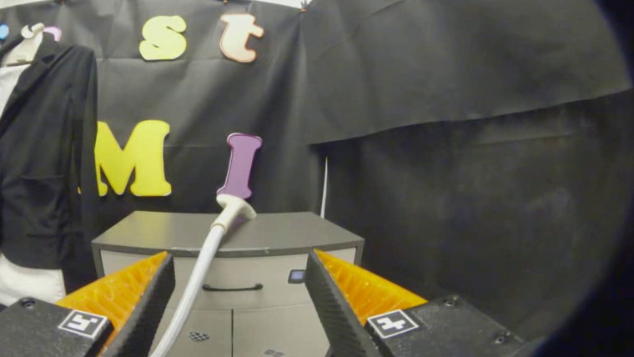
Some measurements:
**For this image, determine the depth of the white fitting at x=233, y=211. Measure in inches. Digits only.**
21.6

**Which one is more in the foreground, the surface at x=105, y=215 or the surface at x=88, y=187?**
surface at x=88, y=187

**Need to know if the surface at x=176, y=159 is further from the camera than the surface at x=348, y=236.**
Yep

**What distance separates the surface at x=391, y=189 from the white fitting at x=233, y=211, in inches? Digits only.**
16.9

